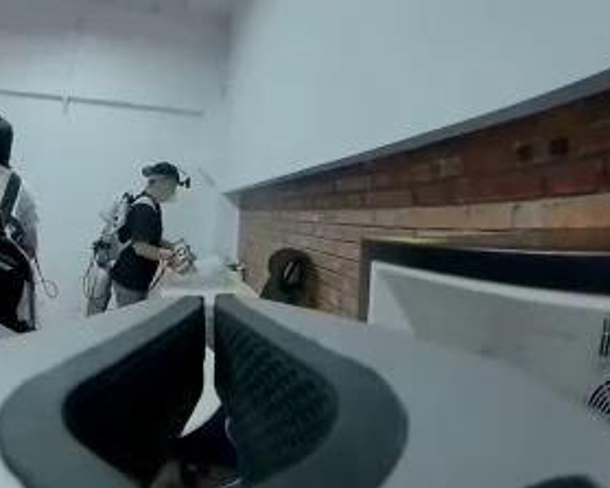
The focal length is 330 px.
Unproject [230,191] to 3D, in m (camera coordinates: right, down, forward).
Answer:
(-0.551, -0.383, 2.457)

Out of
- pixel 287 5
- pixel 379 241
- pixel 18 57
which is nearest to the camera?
pixel 379 241

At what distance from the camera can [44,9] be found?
5.968 feet

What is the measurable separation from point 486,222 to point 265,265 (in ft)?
4.798

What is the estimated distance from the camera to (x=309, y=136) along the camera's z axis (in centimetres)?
115.5

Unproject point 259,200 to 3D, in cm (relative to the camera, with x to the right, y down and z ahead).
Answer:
(-29.5, -28.0, 218.1)

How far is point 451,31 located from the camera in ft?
1.808

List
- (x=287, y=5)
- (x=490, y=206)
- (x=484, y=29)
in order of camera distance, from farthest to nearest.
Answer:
(x=287, y=5) > (x=490, y=206) > (x=484, y=29)

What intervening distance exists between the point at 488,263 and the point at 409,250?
0.083 meters

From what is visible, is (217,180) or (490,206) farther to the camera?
(217,180)

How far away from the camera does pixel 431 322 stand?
38.4cm

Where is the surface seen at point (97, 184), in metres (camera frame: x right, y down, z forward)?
(-1.646, -0.399, 2.290)

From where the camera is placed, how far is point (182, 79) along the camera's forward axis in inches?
96.88

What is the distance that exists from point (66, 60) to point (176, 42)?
1020 millimetres

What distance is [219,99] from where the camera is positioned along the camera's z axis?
261.7 centimetres

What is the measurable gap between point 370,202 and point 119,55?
2539mm

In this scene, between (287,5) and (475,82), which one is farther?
(287,5)

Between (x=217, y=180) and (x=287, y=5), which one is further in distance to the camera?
(x=217, y=180)

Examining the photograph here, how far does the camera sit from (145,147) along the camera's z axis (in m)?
2.415

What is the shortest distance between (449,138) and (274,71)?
3.457 ft

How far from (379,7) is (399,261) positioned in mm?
737

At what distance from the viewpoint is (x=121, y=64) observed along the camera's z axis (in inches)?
87.34

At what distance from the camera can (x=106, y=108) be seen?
2.229 m
